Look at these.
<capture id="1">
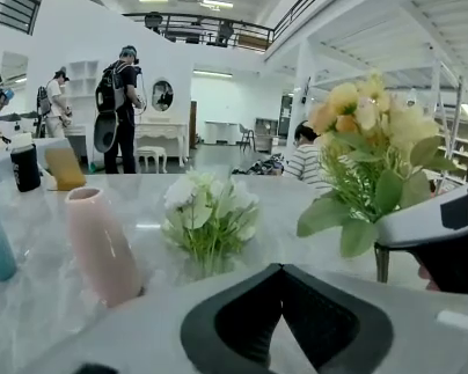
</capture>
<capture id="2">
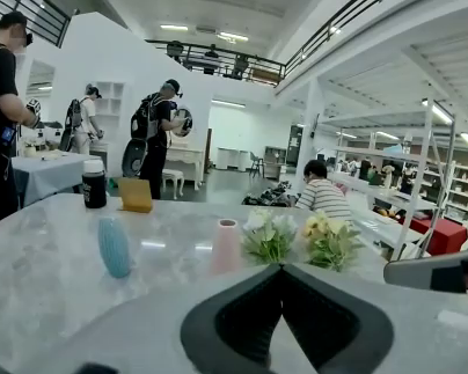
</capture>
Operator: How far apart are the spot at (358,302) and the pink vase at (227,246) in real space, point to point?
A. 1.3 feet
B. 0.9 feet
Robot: B
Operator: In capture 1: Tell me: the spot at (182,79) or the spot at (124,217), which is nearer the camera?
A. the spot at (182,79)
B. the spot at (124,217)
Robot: B
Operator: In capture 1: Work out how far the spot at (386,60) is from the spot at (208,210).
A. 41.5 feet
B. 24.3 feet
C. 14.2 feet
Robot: C
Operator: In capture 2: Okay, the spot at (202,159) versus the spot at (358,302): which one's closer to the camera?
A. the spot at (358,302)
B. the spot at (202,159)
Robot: A
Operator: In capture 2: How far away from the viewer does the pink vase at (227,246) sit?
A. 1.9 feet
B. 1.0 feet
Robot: B
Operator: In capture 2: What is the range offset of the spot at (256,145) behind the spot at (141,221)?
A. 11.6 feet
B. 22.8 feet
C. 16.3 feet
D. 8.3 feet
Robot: C
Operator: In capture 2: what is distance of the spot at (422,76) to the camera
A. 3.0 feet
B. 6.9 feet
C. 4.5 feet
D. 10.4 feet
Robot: C
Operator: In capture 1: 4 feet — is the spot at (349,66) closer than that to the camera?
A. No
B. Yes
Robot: A
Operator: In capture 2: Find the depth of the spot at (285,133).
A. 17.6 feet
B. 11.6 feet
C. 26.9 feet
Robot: A
